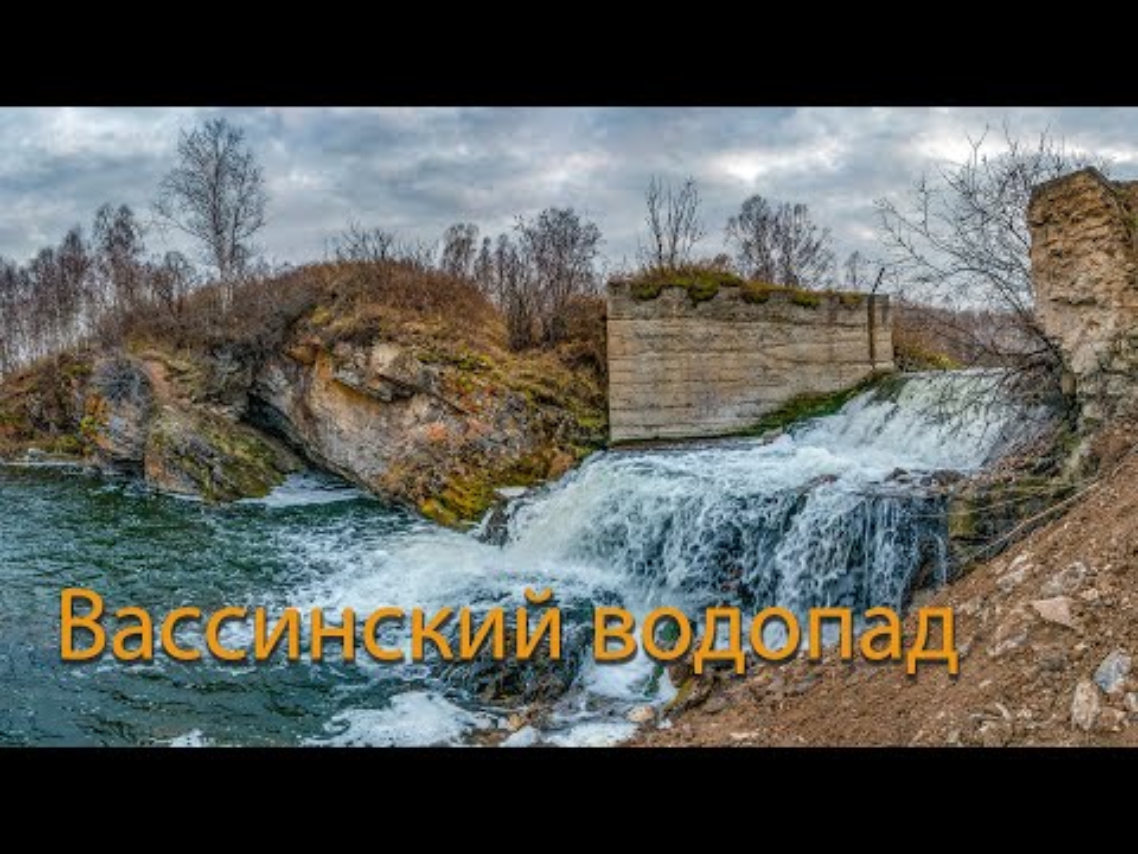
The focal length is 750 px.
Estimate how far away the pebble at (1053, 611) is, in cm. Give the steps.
Edges: (1030, 605), (1072, 605)
Actual size ≈ 21.7 cm
Size in the image = 1072 − 1030 = 42 px
Depth = focal length × actual size / size in the image = 750 × 21.7 / 42 = 387.5 cm
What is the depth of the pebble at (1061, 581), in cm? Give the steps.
Edges: (1044, 595), (1086, 567)
Actual size ≈ 28.0 cm
Size in the image = √((1086 − 1044)² + (595 − 567)²) = 50 px
Depth = focal length × actual size / size in the image = 750 × 28.0 / 50 = 420.0 cm
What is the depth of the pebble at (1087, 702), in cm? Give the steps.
Edges: (1091, 680), (1081, 730)
Actual size ≈ 22.0 cm
Size in the image = √((1091 − 1081)² + (730 − 680)²) = 51 px
Depth = focal length × actual size / size in the image = 750 × 22.0 / 51 = 323.5 cm
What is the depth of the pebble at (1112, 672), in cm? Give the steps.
Edges: (1124, 651), (1102, 692)
Actual size ≈ 20.5 cm
Size in the image = √((1124 − 1102)² + (692 − 651)²) = 47 px
Depth = focal length × actual size / size in the image = 750 × 20.5 / 47 = 327.1 cm
